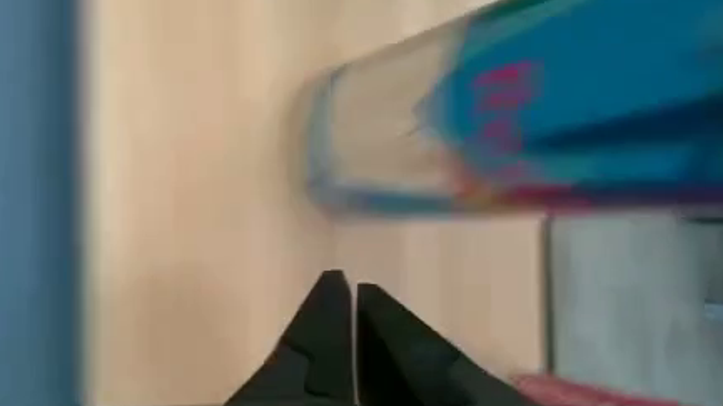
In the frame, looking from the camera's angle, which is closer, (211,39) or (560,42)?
(560,42)

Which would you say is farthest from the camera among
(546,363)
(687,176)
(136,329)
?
(546,363)

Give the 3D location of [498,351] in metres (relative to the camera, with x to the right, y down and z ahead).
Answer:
(0.055, 0.060, 0.224)

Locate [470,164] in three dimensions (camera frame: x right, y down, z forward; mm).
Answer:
(24, -9, 127)

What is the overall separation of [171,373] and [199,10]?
0.333 ft

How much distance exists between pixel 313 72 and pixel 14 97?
0.094 metres

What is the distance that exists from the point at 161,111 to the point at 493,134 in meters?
0.086

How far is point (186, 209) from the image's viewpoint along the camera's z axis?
0.146 m

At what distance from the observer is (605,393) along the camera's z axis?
0.221m

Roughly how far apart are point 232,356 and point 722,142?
12.4 cm

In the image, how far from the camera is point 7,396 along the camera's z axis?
154 mm

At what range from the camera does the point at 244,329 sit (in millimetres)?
155

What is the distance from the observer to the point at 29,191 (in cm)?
16.1

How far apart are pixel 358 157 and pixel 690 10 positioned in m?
0.081

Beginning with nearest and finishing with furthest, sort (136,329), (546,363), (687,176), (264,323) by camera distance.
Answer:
(687,176)
(136,329)
(264,323)
(546,363)

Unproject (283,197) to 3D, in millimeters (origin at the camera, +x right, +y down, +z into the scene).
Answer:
(-24, -1, 165)

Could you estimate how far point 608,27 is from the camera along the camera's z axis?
103mm

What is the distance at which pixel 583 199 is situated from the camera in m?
0.115

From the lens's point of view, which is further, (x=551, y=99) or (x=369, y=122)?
(x=369, y=122)

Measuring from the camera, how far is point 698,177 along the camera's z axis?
3.90 inches

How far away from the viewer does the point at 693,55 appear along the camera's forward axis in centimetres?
9.5

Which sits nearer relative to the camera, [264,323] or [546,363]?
[264,323]

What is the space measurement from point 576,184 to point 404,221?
0.293 ft
